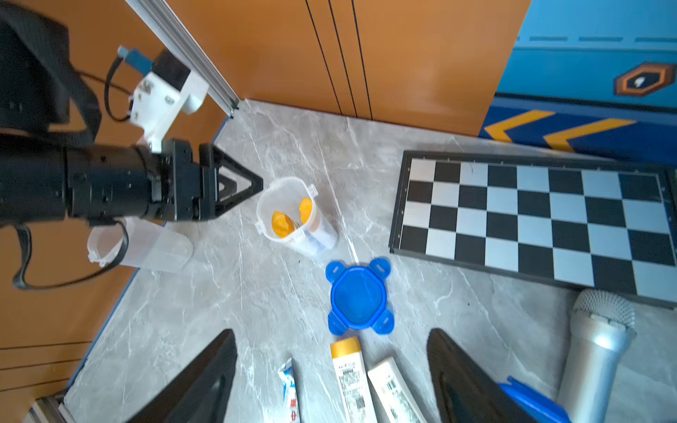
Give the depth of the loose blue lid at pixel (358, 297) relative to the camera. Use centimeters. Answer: 36.0 centimeters
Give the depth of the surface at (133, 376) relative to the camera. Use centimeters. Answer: 42.8 centimeters
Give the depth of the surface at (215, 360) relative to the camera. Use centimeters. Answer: 8.0 centimeters
